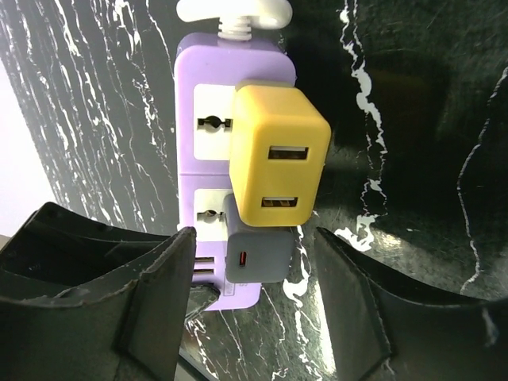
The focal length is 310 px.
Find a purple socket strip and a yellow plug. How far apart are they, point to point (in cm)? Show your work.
Purple socket strip: at (209, 59), depth ≈ 11.7 cm
Yellow plug: at (281, 134), depth ≈ 9.6 cm
Gap in the image plane ≈ 4.1 cm
Depth gap = 11.7 - 9.6 = 2.1 cm
Total distance = √(gap in the image plane² + depth gap²) = √(4.1² + 2.1²) = 4.6 cm
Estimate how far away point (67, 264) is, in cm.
20.3
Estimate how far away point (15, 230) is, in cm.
67.3
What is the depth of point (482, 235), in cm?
11.6
